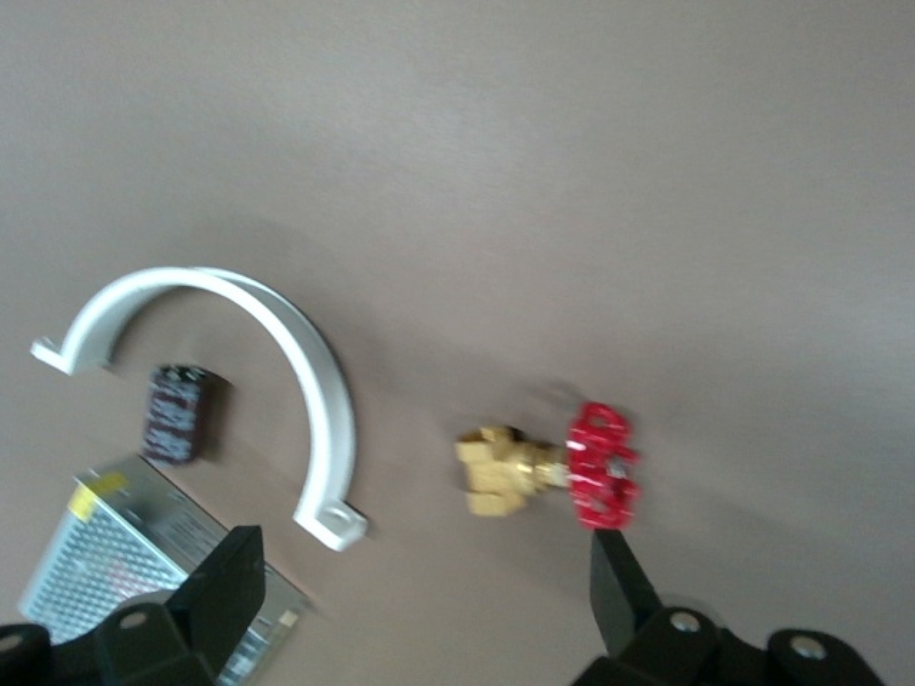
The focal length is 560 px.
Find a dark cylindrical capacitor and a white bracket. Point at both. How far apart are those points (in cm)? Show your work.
Dark cylindrical capacitor: at (182, 389), depth ≈ 27.5 cm
White bracket: at (322, 513), depth ≈ 26.8 cm
Offset in the image plane ≈ 9.3 cm
Depth offset = 27.5 - 26.8 = 0.7 cm
Distance = sqrt(offset in the image plane^2 + depth offset^2) = sqrt(9.3^2 + 0.7^2) = 9.3 cm
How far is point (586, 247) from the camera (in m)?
0.236
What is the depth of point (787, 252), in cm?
21.7
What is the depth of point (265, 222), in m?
0.271
